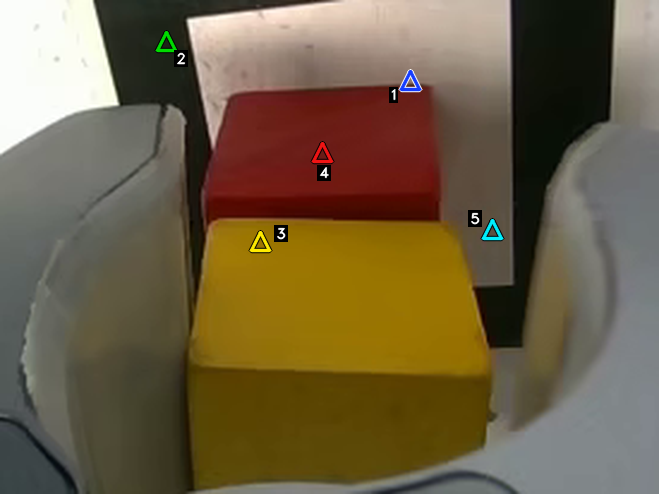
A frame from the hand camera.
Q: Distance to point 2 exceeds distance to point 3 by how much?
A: 1.5 inches
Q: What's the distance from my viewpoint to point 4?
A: 6.7 inches
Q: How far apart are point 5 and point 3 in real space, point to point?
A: 3.0 inches
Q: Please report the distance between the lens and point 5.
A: 8.2 inches
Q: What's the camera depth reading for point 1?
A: 7.4 inches
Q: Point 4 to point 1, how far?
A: 1.2 inches
